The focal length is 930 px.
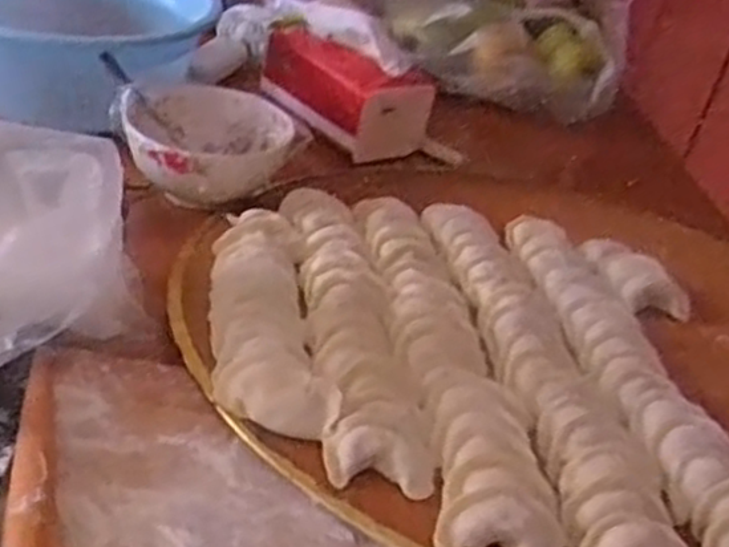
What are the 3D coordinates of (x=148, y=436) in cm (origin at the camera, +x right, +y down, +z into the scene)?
(-11.7, 8.8, 48.6)

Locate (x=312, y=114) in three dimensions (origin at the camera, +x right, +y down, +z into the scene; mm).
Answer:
(-51, -148, 875)

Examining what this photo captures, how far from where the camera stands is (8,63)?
78.0 centimetres

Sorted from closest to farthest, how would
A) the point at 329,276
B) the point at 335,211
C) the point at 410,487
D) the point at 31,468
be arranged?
the point at 31,468
the point at 410,487
the point at 329,276
the point at 335,211

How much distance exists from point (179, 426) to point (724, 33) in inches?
65.18

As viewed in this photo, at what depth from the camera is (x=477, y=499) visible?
0.46 meters

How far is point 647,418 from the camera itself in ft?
1.84

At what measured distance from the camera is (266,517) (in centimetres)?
45.7

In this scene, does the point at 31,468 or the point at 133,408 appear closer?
the point at 31,468

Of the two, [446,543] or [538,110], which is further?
[538,110]

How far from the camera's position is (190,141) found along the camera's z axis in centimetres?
77.0

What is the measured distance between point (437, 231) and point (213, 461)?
1.061 ft

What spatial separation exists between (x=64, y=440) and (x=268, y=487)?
109 mm

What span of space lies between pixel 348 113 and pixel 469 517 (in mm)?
466

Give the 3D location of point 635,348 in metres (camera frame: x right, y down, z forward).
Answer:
(0.163, 0.047, 0.616)

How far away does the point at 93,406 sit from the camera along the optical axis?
1.613 feet

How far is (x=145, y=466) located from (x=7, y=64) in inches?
18.47

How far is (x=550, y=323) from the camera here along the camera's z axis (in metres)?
0.65

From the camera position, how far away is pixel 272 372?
0.51 metres

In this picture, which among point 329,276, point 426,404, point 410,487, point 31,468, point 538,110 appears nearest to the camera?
point 31,468

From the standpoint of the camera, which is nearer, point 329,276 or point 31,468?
point 31,468

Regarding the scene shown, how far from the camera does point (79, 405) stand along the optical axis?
1.601 feet

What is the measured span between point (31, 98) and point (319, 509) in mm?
513
